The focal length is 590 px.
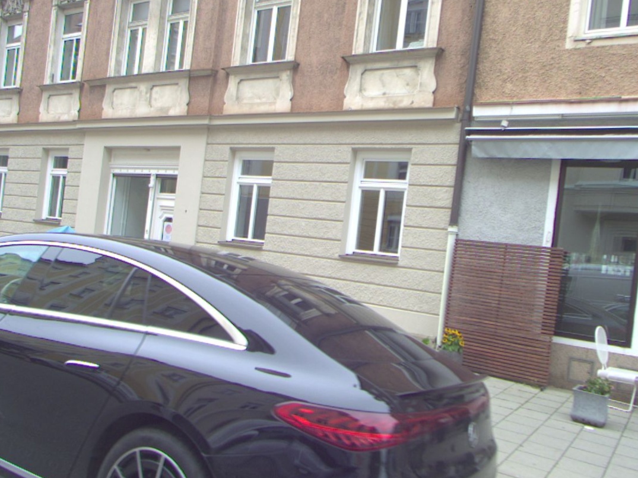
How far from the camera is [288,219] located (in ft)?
35.0

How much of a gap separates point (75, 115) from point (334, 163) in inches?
294

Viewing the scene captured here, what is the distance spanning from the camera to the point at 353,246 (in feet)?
33.4

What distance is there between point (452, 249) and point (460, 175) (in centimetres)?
109

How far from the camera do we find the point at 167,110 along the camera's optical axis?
12.5 meters

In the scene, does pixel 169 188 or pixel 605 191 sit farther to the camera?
pixel 169 188

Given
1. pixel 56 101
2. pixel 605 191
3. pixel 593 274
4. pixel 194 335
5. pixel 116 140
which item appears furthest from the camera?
pixel 56 101

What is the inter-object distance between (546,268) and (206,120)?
691cm

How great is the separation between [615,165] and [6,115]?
48.8ft

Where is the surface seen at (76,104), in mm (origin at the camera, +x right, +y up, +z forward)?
(-5884, 3144, 14216)

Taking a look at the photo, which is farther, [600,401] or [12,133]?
[12,133]

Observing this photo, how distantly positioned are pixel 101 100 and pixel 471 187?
908 cm

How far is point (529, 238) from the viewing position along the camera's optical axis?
850 centimetres

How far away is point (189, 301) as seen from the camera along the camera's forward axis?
2.76m

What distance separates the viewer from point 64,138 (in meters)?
14.4

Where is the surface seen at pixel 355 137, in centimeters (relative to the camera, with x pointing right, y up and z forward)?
(61, 166, 1008)

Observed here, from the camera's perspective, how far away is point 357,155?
10.2 m

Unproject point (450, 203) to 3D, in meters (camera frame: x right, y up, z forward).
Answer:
(2.02, 0.52, 9.09)

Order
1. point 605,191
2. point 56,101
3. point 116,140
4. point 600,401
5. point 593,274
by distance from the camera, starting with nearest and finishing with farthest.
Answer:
1. point 600,401
2. point 593,274
3. point 605,191
4. point 116,140
5. point 56,101

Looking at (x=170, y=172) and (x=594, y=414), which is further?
(x=170, y=172)

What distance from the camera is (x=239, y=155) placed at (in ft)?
38.3

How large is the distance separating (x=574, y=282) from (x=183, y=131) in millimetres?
8039

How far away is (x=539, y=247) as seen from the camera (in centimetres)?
811
